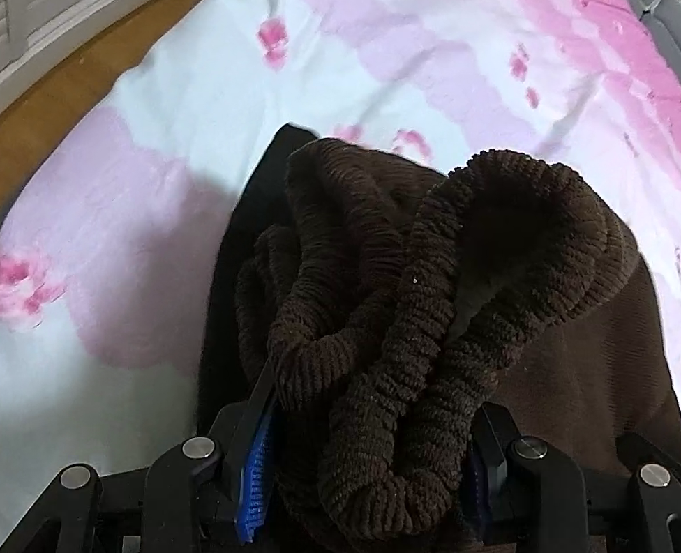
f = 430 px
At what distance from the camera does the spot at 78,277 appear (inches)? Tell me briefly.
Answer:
7.4 inches or so.
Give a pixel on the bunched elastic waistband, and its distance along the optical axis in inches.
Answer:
404,413, 3.4 inches
